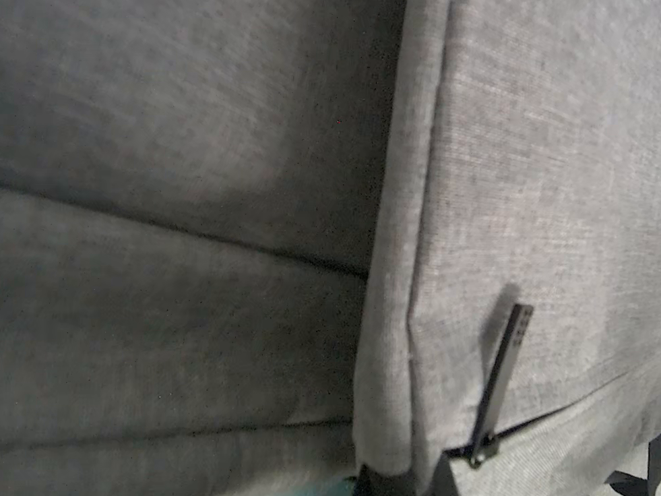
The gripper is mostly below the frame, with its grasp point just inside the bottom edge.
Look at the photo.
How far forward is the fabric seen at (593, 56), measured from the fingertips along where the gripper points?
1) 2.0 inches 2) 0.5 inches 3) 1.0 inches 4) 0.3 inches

1

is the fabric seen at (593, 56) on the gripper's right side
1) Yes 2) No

1

